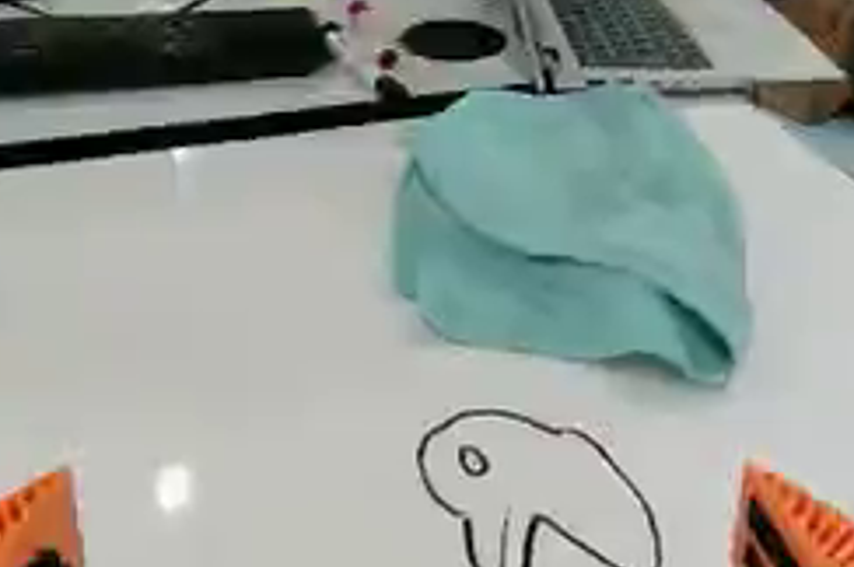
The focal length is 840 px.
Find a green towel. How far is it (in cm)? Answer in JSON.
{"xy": [561, 222], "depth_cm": 44.7}
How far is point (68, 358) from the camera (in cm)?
40.7
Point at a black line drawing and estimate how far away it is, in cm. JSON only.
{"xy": [516, 477], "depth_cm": 35.0}
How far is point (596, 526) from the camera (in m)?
0.330
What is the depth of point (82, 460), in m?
0.357
